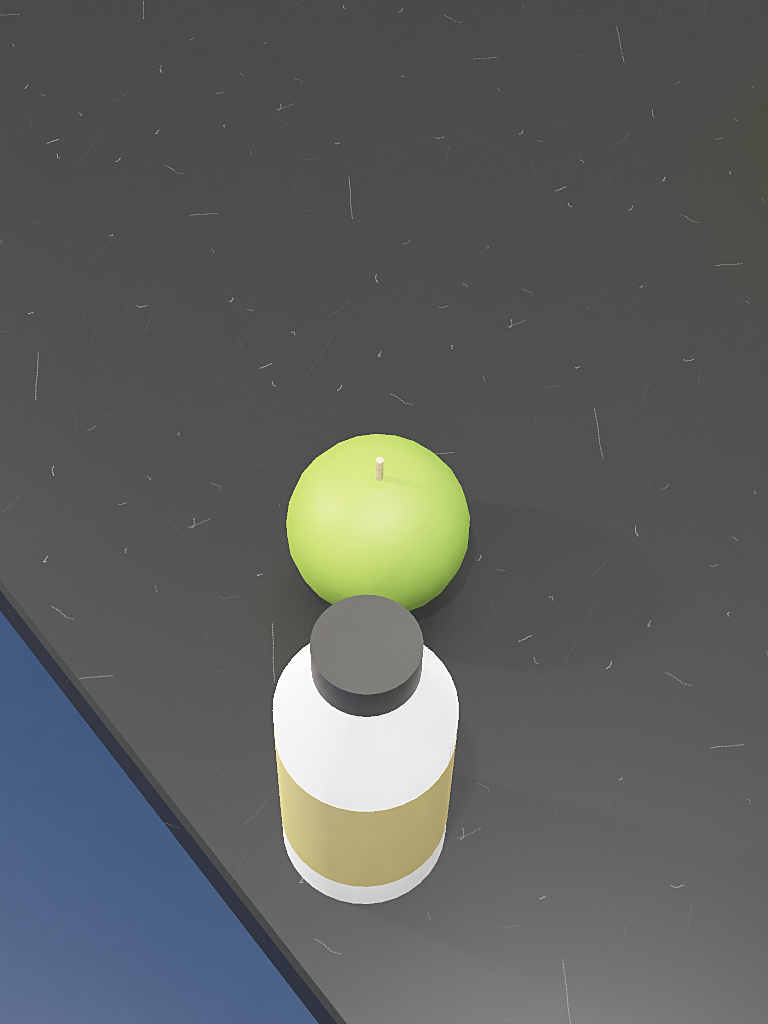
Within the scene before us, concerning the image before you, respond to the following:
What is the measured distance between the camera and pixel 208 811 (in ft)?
1.82

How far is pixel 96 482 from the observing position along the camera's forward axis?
2.052 feet

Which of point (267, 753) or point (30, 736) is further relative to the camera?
point (30, 736)

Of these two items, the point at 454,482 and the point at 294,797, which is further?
the point at 454,482

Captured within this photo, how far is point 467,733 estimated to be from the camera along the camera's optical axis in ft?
1.88

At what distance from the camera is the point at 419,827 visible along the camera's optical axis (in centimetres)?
50.2

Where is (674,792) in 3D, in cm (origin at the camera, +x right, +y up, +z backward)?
(9.5, -9.2, -56.2)

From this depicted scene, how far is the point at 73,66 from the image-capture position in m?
0.74

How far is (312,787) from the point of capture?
47.6 centimetres

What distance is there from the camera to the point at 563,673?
0.58 meters

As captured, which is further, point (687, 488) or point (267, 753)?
point (687, 488)

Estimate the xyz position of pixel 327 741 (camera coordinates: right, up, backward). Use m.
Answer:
(-0.015, -0.062, -0.463)

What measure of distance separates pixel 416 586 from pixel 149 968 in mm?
790

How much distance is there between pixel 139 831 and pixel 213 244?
0.74 m

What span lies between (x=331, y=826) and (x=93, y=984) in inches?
32.75

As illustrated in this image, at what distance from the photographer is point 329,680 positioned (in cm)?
44.6

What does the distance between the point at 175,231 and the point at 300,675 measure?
279mm
